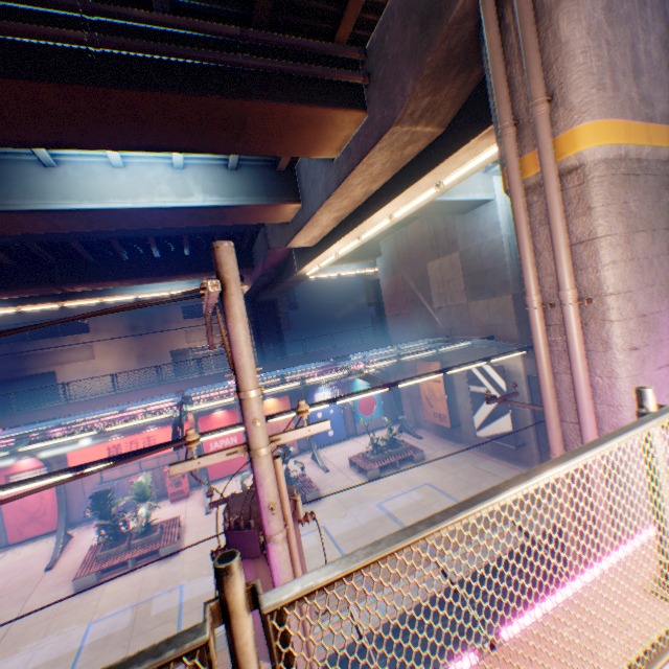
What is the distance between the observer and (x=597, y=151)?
177 inches

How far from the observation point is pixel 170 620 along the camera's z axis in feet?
37.7

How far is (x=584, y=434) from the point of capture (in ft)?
15.9

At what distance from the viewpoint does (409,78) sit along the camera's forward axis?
253 inches

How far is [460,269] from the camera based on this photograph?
64.5 feet

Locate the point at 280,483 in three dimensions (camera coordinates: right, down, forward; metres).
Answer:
(-0.53, 1.48, 3.31)

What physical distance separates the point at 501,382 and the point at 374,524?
9395 mm

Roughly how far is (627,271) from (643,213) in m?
0.95

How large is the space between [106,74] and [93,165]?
5.69m

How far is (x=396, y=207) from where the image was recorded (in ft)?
35.1

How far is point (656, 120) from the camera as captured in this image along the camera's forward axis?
4.91m

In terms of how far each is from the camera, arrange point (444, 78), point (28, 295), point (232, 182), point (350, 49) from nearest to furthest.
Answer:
point (444, 78)
point (350, 49)
point (232, 182)
point (28, 295)

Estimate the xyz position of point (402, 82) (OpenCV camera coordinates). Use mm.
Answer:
(1354, -4991, 6613)

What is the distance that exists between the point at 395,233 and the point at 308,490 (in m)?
18.4

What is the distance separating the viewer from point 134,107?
6473 mm

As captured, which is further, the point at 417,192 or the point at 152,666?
the point at 417,192

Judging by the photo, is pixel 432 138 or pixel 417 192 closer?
pixel 432 138

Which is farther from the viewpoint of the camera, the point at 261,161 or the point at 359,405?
the point at 359,405

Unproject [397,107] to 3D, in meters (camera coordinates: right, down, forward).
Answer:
(1.30, -4.68, 6.88)

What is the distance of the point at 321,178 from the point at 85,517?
23.1 meters

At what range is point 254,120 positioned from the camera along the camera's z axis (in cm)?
750

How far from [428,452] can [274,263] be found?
15.5m

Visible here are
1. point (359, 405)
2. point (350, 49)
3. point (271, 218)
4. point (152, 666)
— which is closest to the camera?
point (152, 666)
